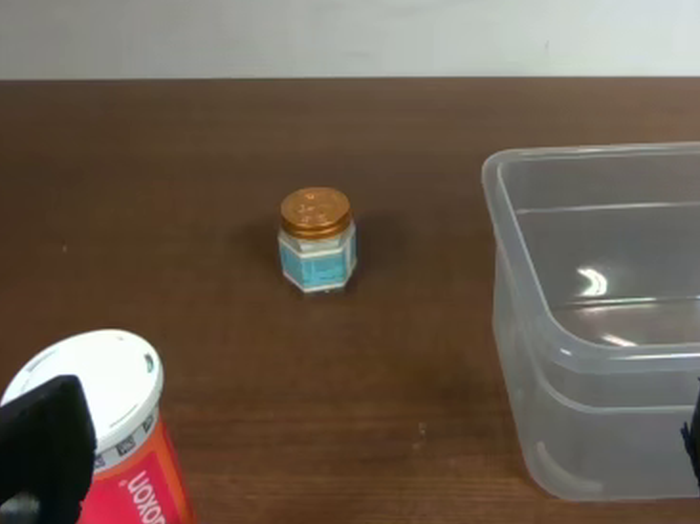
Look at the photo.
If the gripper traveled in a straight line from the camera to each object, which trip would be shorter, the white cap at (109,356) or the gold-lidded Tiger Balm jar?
the white cap
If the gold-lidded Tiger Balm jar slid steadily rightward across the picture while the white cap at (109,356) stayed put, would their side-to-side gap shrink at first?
no
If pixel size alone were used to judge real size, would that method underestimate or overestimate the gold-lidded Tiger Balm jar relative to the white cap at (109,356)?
underestimate
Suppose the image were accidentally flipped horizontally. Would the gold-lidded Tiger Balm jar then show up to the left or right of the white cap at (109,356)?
left
